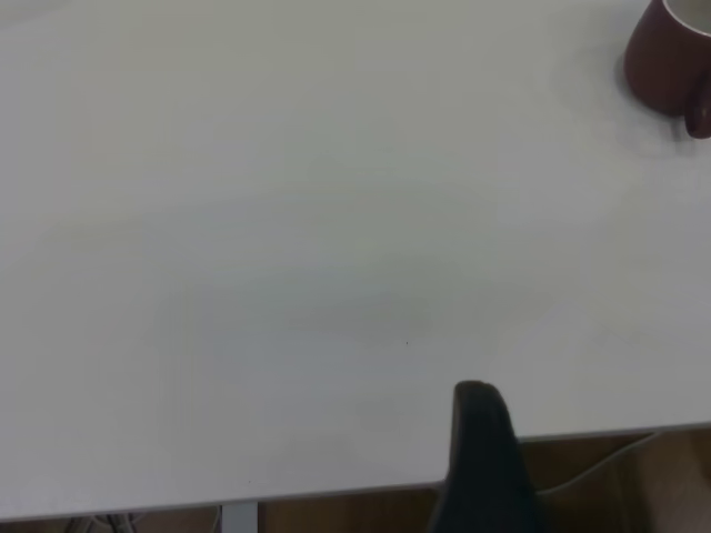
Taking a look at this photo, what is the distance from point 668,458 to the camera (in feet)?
3.519

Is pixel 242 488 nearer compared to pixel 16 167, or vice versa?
pixel 242 488

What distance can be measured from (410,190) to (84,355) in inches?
10.16

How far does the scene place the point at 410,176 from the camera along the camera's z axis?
0.516 m

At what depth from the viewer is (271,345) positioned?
46.4 cm

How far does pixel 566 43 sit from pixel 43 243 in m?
0.438

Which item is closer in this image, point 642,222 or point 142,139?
point 642,222

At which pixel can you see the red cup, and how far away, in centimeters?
[667, 62], 47.6 centimeters

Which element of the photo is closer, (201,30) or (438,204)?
(438,204)

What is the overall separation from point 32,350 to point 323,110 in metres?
0.278

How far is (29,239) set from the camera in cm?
50.8

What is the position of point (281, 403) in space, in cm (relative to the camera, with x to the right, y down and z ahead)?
(-5.3, 8.5, 44.7)

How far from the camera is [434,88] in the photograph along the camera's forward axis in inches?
21.64

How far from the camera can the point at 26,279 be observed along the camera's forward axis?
1.623 feet

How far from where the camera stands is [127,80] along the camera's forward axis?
0.568 m

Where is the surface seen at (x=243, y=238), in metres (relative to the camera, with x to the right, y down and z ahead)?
(-0.088, -0.027, 0.500)

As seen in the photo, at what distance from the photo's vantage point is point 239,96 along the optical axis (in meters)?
0.556

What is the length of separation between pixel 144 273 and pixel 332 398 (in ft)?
0.544
